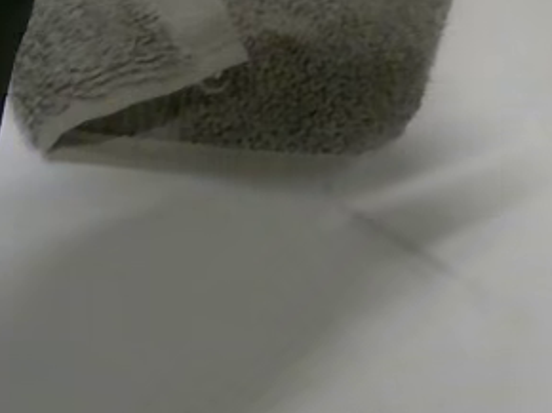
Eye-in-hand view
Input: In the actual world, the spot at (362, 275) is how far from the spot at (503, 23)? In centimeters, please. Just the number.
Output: 16.6
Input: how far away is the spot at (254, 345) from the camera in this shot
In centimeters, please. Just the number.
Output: 20.6
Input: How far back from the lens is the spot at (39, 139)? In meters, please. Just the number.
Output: 0.205
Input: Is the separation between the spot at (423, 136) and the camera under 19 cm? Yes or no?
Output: No
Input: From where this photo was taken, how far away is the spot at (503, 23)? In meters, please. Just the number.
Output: 0.330
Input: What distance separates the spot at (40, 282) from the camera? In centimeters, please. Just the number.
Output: 19.2
